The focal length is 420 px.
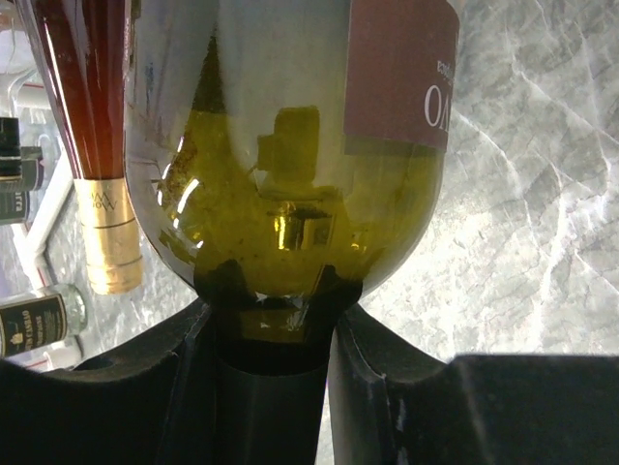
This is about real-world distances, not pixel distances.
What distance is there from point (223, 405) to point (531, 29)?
21.8 centimetres

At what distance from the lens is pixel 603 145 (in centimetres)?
19.6

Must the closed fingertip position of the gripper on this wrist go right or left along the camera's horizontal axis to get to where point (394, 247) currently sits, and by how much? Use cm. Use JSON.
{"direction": "right", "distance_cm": 3.1}

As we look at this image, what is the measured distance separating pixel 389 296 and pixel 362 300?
0.071ft

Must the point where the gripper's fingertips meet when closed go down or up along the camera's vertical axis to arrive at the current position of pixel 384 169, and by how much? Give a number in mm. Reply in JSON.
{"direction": "up", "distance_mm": 32}

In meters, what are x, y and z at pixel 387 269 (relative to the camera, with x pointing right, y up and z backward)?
(0.019, -0.009, -0.105)

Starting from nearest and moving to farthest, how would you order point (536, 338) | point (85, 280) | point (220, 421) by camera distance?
1. point (220, 421)
2. point (536, 338)
3. point (85, 280)

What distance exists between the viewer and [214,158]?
85 mm

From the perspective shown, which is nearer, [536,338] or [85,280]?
[536,338]

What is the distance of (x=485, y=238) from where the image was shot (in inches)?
9.28

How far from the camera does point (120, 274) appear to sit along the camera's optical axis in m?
0.224

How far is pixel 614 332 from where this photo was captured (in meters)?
0.204

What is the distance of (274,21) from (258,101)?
15 millimetres

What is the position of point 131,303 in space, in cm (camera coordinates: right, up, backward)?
(-22.2, -8.9, -51.5)

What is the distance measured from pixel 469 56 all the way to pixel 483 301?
0.443ft

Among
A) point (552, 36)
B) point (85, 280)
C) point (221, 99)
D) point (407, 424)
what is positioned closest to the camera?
point (407, 424)

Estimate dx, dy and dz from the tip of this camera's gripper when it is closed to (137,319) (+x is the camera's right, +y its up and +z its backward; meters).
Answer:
(-0.202, -0.089, -0.362)

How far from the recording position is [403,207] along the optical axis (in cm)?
9.8

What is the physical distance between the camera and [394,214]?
0.097 metres

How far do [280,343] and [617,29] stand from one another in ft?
0.663

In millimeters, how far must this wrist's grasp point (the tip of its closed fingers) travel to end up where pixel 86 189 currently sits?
124

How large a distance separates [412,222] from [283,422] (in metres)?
0.059

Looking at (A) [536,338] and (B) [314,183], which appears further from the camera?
(A) [536,338]

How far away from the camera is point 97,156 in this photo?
0.204 meters

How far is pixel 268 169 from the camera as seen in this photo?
85 millimetres

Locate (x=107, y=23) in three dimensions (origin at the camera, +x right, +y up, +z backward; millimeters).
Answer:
(-92, 95, -186)

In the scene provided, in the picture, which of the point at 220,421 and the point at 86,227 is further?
the point at 86,227
